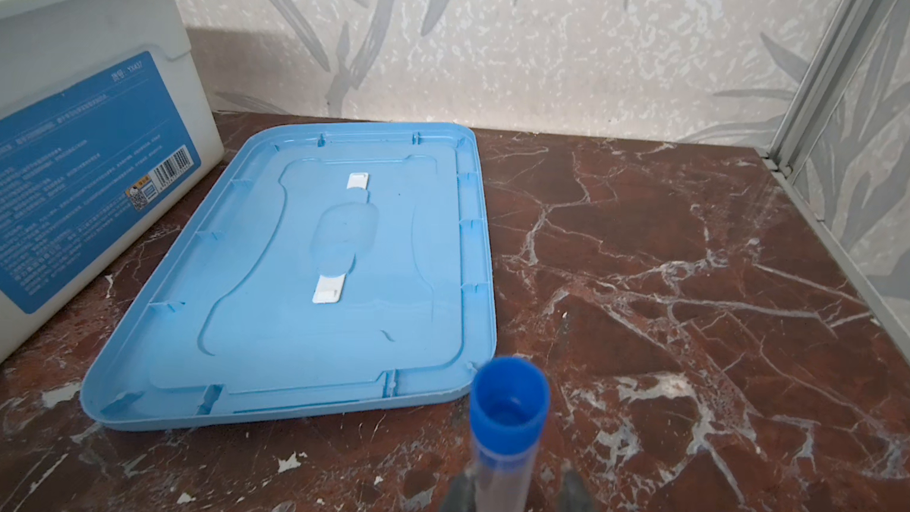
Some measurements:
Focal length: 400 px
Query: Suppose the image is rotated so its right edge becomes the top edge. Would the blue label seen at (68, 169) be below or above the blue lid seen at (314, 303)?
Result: Below.
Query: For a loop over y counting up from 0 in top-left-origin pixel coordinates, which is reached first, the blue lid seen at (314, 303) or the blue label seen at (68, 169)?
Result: The blue label.
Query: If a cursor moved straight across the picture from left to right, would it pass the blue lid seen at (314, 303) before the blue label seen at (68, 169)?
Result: No.
